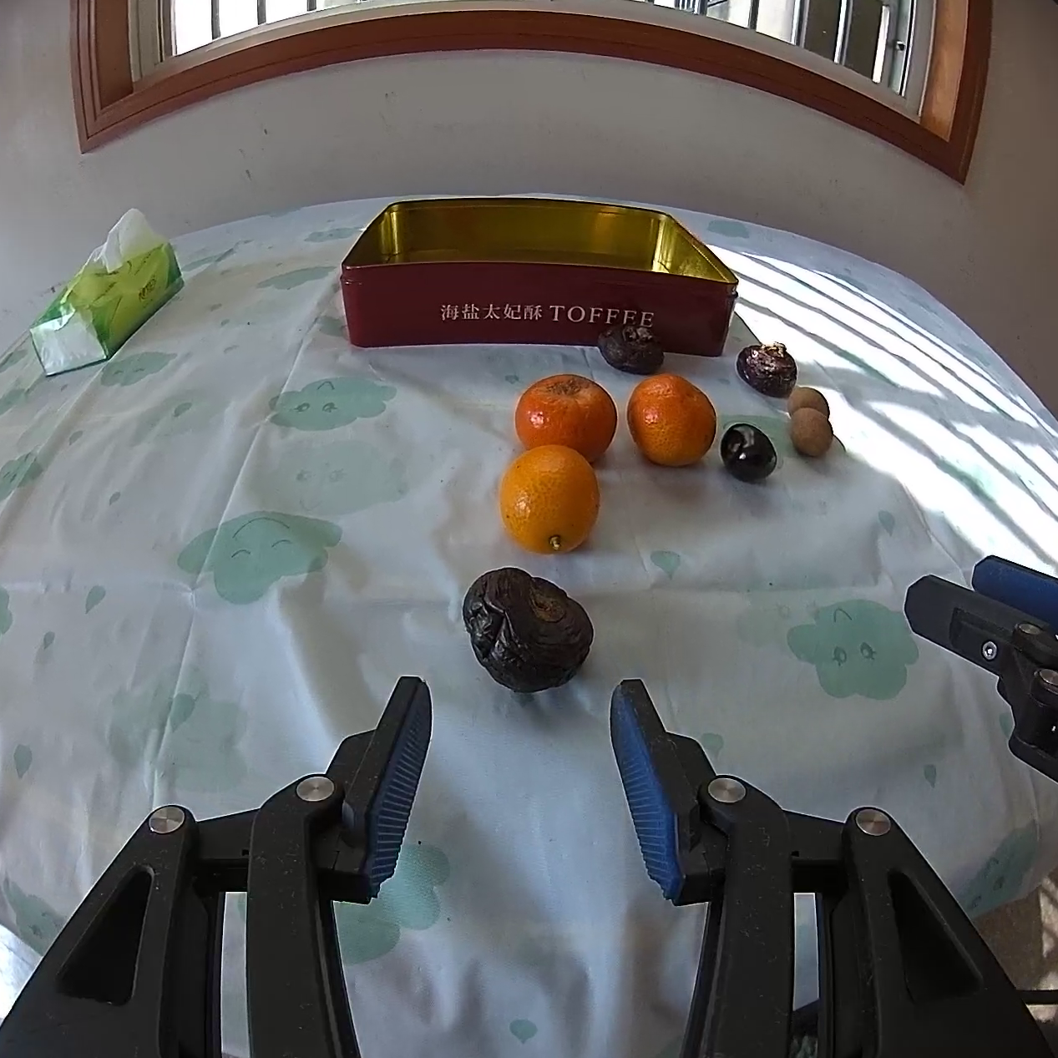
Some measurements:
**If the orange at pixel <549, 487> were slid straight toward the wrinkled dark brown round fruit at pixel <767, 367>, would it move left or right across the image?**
Right

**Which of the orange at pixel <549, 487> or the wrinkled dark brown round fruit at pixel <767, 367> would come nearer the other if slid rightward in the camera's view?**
The orange

